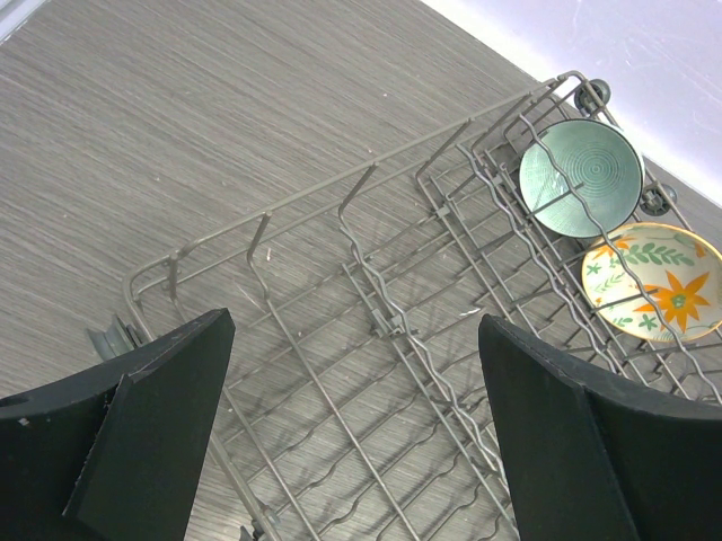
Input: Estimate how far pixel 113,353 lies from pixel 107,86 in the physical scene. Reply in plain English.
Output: Around 0.210 m.
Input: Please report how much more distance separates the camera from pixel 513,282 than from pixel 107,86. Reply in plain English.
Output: Approximately 0.085 m.
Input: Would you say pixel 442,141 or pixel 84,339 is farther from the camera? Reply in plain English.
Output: Pixel 442,141, by depth.
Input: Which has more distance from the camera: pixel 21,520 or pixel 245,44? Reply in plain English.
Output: Pixel 245,44, it's more distant.
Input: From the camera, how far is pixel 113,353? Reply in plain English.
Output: Looks like 0.288 m.
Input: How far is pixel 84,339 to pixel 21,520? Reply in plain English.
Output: Estimated: 0.259 m.
